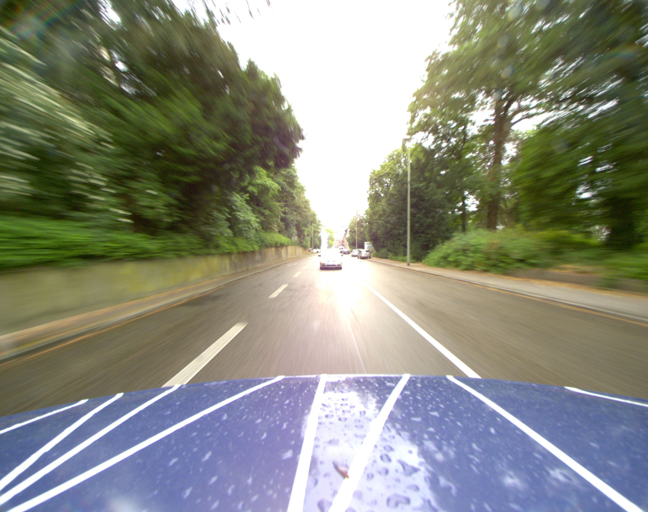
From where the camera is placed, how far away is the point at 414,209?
2122 centimetres

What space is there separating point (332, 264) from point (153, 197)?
1279 cm

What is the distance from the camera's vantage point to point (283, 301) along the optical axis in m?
8.07

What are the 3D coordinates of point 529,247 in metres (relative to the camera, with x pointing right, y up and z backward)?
(8.90, 0.37, -10.59)

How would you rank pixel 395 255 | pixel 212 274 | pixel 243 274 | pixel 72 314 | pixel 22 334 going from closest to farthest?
pixel 22 334 < pixel 72 314 < pixel 212 274 < pixel 243 274 < pixel 395 255

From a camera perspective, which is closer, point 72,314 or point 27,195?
point 27,195

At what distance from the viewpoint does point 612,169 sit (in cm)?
716

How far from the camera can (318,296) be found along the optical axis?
340 inches

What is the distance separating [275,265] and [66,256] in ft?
60.2

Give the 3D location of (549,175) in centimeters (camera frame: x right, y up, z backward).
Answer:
(754, 268, -812)

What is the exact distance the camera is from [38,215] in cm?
591

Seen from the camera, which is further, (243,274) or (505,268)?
(243,274)

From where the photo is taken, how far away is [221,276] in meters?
14.3

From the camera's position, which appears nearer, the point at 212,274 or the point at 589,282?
the point at 589,282

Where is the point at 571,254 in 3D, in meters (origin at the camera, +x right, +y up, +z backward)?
(9.63, 0.06, -9.50)

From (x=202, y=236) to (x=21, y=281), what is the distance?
808cm

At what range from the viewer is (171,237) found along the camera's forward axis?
9.93 metres

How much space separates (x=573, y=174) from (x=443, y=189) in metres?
12.8

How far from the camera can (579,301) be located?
21.8ft

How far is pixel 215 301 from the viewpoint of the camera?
8.62 m

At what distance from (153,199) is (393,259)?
25531mm

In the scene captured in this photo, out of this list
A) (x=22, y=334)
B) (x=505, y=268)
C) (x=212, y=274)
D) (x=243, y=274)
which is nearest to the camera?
(x=22, y=334)

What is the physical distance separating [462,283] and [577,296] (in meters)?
3.86
